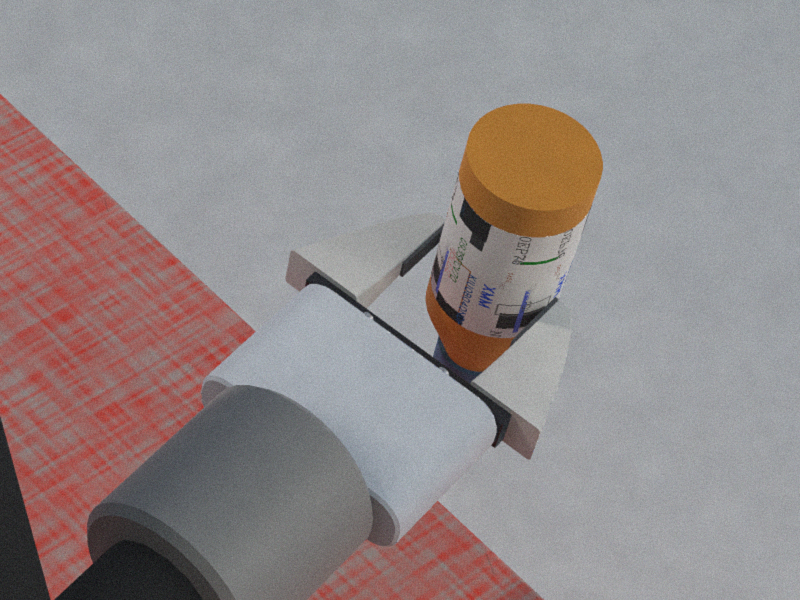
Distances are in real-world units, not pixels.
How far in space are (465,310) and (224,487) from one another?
144 mm

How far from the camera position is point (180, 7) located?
2.46 metres

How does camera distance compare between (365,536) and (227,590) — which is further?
(365,536)

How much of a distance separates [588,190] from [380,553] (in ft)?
0.66

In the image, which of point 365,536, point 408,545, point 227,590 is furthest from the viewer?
point 408,545

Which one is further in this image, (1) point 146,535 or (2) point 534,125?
(2) point 534,125

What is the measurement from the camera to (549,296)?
2.924 feet

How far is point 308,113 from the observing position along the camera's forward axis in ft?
7.70

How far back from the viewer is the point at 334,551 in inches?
31.95

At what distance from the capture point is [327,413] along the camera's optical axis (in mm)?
838

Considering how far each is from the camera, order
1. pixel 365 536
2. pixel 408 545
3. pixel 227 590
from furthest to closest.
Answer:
pixel 408 545, pixel 365 536, pixel 227 590

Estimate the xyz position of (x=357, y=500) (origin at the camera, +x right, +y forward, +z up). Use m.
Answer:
(-0.014, 0.813, -0.066)

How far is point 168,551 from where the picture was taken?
0.78m

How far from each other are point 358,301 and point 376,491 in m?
0.09

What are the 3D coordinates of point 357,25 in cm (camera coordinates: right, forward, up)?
(-4.2, 243.8, 27.2)

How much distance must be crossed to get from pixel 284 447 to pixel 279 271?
1402 mm

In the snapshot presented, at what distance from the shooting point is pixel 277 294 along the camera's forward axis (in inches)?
85.84

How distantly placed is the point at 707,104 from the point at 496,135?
152.7 centimetres

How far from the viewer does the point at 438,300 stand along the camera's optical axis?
906mm

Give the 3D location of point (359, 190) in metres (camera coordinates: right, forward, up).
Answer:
(-0.037, 2.273, 0.101)

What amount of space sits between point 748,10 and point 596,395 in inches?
21.49

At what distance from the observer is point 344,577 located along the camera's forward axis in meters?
0.97

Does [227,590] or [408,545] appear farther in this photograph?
[408,545]
